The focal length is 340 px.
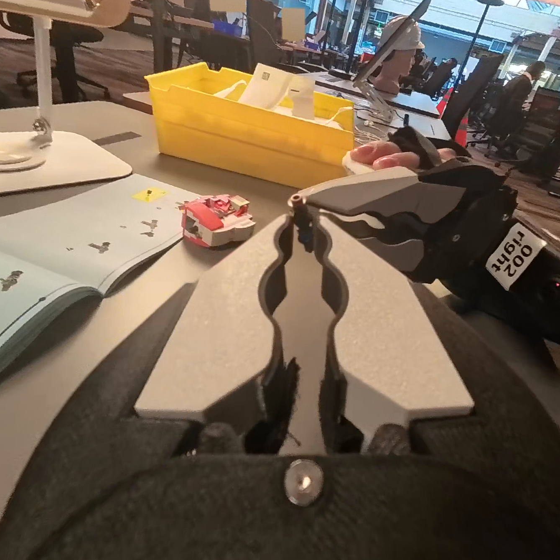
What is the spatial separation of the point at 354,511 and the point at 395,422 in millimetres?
20

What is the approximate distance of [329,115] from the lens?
1.950ft

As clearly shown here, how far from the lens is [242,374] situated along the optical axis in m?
0.073

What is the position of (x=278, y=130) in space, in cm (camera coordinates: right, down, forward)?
(0.0, -20.1, 43.7)

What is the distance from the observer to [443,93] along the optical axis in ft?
13.879

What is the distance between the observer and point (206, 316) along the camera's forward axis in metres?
0.087

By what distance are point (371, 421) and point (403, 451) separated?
0.013 m

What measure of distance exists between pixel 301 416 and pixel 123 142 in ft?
1.587

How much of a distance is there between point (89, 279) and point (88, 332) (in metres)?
0.048

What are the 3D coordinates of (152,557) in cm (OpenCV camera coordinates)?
(-1.6, 3.5, 4.8)

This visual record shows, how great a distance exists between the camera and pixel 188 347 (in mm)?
79

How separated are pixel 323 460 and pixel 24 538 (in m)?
0.044

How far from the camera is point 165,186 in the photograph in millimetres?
415

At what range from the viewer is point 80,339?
0.225 m

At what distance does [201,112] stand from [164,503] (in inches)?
18.71

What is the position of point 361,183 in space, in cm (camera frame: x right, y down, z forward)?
(4.2, -5.0, 16.4)

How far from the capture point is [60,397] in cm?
19.4

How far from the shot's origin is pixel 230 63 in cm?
318.9
